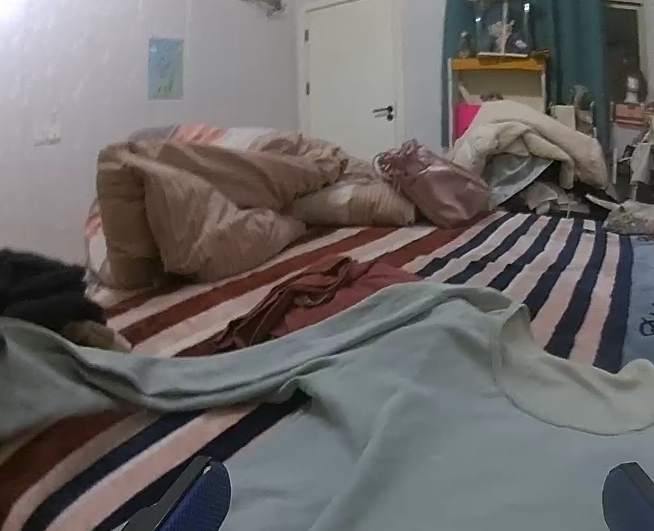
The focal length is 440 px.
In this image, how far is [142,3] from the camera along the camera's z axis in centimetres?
225.1

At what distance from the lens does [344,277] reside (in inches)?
20.72

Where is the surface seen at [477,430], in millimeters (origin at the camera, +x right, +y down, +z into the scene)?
(114, 126, 309)

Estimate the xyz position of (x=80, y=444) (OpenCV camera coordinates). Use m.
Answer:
(-0.240, 0.151, 0.346)

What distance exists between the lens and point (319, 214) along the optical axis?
113.6 cm

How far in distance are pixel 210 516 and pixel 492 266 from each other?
2.501 feet

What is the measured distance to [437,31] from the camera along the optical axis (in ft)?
9.387

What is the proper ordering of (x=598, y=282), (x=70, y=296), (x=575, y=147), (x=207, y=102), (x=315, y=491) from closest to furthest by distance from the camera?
(x=315, y=491)
(x=70, y=296)
(x=598, y=282)
(x=575, y=147)
(x=207, y=102)

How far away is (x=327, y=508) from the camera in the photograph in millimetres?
243

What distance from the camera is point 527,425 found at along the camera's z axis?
31.1 centimetres

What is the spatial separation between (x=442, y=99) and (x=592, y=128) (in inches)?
41.53

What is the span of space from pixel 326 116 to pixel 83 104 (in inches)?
78.46

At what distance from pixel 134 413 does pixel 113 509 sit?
0.133m

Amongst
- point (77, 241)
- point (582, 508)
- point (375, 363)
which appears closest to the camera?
point (582, 508)

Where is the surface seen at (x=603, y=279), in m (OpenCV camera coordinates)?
(0.477, 0.010, 0.665)

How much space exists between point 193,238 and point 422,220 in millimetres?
628

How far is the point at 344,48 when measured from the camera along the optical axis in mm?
3296

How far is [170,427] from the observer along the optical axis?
0.370m

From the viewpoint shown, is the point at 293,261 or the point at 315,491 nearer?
the point at 315,491

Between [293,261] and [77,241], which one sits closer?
[293,261]

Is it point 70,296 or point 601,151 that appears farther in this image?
point 601,151

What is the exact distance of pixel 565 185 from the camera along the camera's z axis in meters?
1.710

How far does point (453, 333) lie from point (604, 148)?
2667mm
